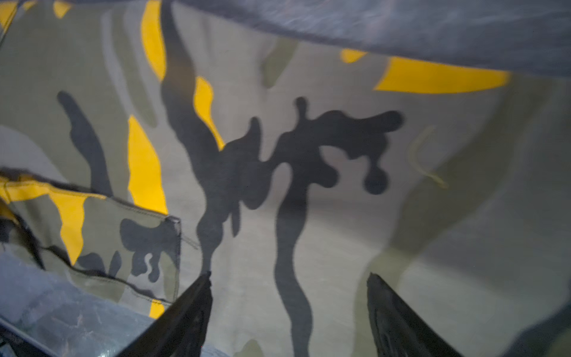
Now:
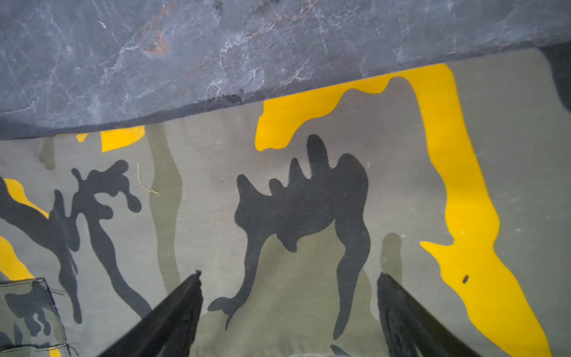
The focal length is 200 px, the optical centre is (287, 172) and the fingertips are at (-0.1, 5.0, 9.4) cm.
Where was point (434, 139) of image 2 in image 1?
out of view
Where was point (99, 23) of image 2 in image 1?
out of view
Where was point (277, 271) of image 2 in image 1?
out of view
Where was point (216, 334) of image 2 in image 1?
out of view
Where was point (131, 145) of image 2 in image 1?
[443, 96]
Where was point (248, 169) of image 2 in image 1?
out of view
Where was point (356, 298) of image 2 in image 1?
out of view
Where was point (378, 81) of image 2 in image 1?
out of view
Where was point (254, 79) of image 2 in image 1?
out of view
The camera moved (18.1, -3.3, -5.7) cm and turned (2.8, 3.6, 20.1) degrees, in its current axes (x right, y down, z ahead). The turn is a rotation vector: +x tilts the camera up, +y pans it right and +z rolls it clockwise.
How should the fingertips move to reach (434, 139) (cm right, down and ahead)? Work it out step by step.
Same point in image 1: out of view, so can't triangulate
Depth by eye: about 12.8 cm
Right of the camera: about 9.4 cm
Down from the camera: about -1.9 cm
Offset = (right, down, depth) - fingertips = (9.4, -1.9, 12.8) - (-0.1, 5.0, 9.4) = (9.5, -6.9, 3.4) cm
Would the fingertips close on that exact spot? no
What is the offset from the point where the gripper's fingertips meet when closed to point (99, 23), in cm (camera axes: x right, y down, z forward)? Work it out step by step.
Same point in image 1: out of view, so can't triangulate
Depth by eye: about 15.1 cm
Right of the camera: about -14.3 cm
Down from the camera: about -10.5 cm
Offset = (right, down, depth) - fingertips = (-14.3, -10.5, 15.1) - (-0.1, 5.0, 9.4) = (-14.2, -15.5, 5.7) cm
Would the fingertips close on that exact spot? no
